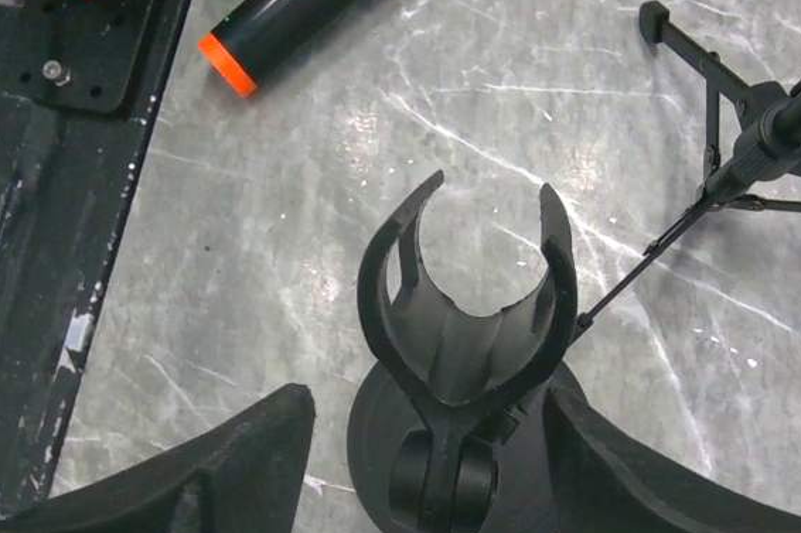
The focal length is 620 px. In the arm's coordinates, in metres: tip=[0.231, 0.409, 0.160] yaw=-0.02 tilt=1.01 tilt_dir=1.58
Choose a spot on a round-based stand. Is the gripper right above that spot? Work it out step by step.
Round-based stand: pixel (521, 529)
Going straight down, the gripper lands at: (423, 399)
Error right in the picture ≈ 0.031 m
Error up in the picture ≈ -0.055 m
Picture right, in the arm's axes = (cos(yaw), sin(yaw)) = (cos(-0.02), sin(-0.02)) = (1.000, -0.020)
Picture up, in the arm's axes = (-sin(yaw), cos(yaw)) = (0.020, 1.000)
Move = error right × picture right + error up × picture up = 0.031 × (1.000, -0.020) + (-0.055) × (0.020, 1.000) = (0.030, -0.056) m
Goal = tip + move = (0.231, 0.409) + (0.030, -0.056) = (0.261, 0.353) m
Length of the move = √(0.030² + (-0.056)²) = 0.064 m
Lined up (within 0.02 m)? 0.064 ≥ 0.02, so no
